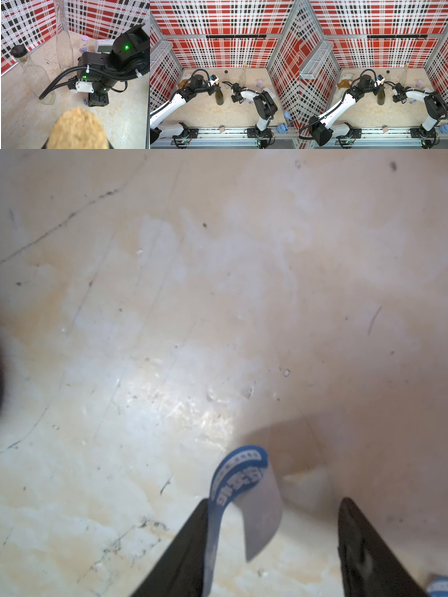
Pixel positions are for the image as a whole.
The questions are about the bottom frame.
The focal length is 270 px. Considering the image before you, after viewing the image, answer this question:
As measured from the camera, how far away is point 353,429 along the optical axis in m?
0.091

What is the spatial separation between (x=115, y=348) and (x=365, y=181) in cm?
9.9

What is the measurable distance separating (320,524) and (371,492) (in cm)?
2.4

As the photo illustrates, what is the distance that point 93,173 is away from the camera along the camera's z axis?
0.314ft

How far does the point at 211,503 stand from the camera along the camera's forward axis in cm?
9.5

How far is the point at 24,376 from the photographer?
12.4 centimetres

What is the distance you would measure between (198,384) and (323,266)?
5.8 cm

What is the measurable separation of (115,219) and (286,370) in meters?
0.075

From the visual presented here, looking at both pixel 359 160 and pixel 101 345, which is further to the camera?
pixel 101 345

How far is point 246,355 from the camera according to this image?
9.5 cm

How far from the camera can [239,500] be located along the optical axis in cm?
10.0

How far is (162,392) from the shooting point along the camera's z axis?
10.8 cm

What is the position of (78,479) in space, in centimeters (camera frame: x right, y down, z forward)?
(-6.0, 4.2, 13.0)

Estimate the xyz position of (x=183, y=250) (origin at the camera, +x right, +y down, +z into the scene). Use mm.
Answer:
(-13, -38, 93)

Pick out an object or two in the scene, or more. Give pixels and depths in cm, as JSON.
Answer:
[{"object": "blue label", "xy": [243, 490], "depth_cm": 9.4}]

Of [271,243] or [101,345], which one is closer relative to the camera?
[271,243]

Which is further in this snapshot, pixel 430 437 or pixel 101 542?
pixel 101 542

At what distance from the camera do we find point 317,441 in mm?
96
